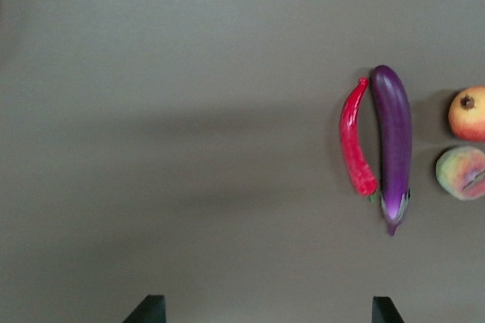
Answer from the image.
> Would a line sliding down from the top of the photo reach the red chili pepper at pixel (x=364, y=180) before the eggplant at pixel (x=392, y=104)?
No.
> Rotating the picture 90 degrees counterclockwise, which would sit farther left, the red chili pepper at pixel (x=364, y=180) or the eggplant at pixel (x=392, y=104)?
The eggplant.
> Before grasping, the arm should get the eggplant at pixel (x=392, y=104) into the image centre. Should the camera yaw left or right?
Right.
